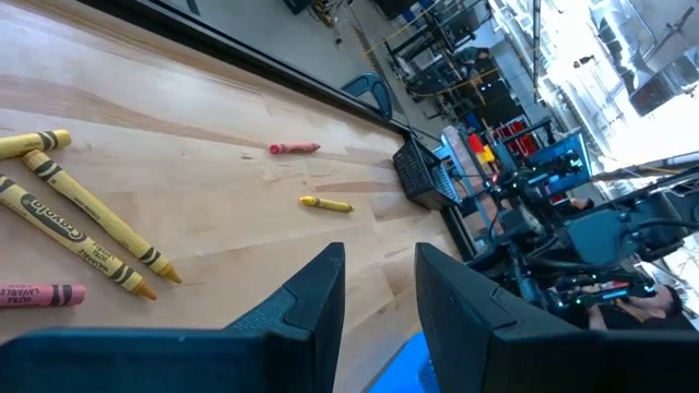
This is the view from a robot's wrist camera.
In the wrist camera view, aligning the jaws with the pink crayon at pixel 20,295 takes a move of 14 cm to the left and 3 cm down.
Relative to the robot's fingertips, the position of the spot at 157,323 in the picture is lower.
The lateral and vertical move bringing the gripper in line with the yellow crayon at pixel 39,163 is 16 cm to the left and 2 cm up.
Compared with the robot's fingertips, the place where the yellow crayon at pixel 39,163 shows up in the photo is higher.
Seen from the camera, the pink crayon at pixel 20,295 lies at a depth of 14 cm.
